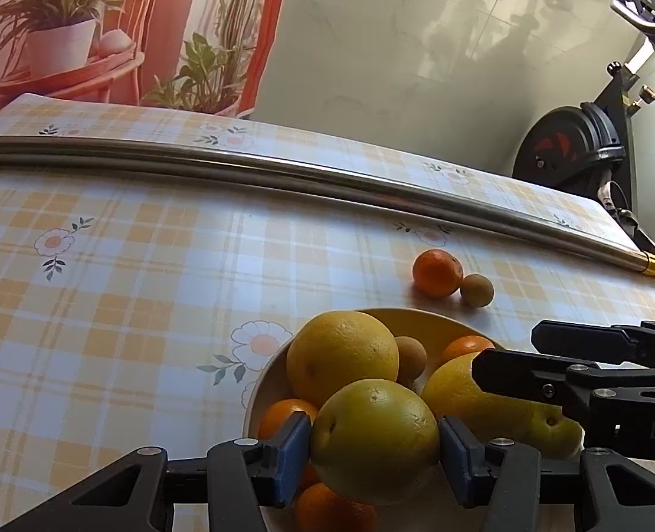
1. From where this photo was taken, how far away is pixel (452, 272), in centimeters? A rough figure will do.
32 cm
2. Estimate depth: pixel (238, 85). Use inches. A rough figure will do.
44 in
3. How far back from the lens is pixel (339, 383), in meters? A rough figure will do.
0.19 m
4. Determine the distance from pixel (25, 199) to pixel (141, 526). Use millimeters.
340 mm
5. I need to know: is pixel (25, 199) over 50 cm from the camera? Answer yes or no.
no
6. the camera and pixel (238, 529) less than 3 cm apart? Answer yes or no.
no
